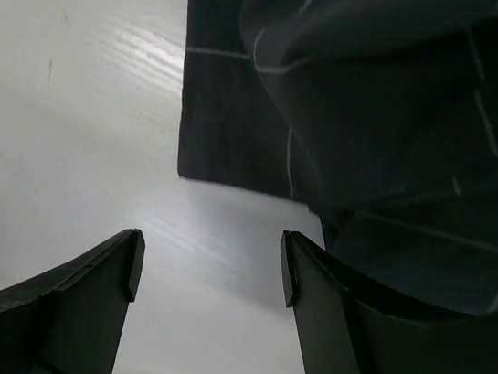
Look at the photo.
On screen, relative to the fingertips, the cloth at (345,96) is higher.
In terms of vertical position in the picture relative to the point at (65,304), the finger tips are further up.
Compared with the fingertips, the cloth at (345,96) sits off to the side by 0.055 m right.
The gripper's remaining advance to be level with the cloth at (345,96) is 0.042 m.
